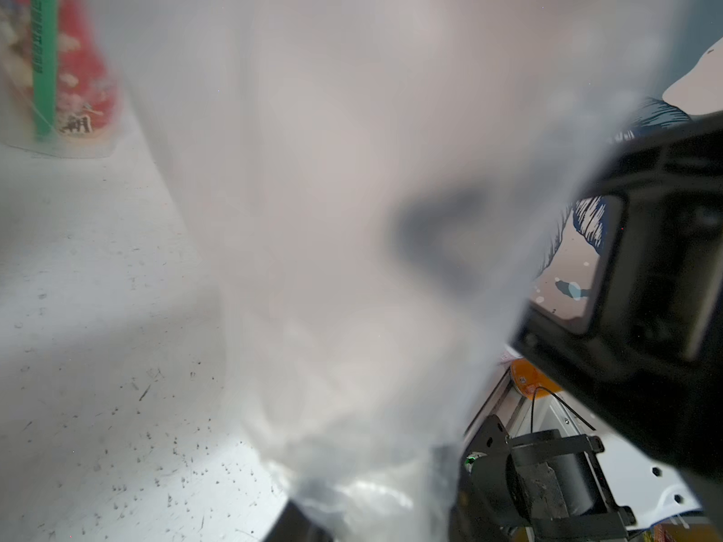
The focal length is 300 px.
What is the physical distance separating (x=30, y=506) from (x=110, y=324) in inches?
4.12

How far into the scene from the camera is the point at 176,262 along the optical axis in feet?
0.971

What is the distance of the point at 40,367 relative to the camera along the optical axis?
217mm

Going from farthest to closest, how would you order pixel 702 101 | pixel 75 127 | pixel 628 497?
pixel 702 101, pixel 75 127, pixel 628 497

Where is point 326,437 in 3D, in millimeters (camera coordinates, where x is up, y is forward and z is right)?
(-41, 82, -9)

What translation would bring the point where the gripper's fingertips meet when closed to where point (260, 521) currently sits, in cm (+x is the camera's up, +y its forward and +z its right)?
(-12.8, 14.3, -8.2)

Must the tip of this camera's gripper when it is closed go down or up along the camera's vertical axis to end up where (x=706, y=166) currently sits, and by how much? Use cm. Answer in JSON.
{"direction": "up", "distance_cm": 6.6}

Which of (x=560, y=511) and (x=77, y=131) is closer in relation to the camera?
(x=560, y=511)

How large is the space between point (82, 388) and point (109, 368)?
0.055ft

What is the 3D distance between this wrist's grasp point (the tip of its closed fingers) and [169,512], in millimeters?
208

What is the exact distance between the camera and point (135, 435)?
226 millimetres

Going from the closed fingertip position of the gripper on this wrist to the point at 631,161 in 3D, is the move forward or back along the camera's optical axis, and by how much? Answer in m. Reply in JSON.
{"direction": "back", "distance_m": 0.039}

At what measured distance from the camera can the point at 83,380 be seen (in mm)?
225

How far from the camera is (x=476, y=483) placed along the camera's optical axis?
33.0cm

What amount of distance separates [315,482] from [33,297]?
0.272 m

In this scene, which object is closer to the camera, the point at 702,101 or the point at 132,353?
the point at 132,353

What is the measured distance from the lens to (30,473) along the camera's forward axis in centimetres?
19.5

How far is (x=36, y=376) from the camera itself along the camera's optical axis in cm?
21.4

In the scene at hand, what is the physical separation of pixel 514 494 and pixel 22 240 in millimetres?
466

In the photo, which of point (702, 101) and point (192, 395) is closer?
point (192, 395)

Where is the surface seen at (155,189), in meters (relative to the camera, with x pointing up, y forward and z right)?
(0.077, 0.317, -0.204)

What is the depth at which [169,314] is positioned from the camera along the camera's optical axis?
0.273m

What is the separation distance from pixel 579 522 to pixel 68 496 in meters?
0.360

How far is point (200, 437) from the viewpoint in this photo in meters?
0.245

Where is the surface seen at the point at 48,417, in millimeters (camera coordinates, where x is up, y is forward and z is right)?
(-87, 209, -197)

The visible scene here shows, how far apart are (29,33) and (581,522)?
20.12 inches

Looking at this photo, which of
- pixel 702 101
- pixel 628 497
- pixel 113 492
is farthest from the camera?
pixel 702 101
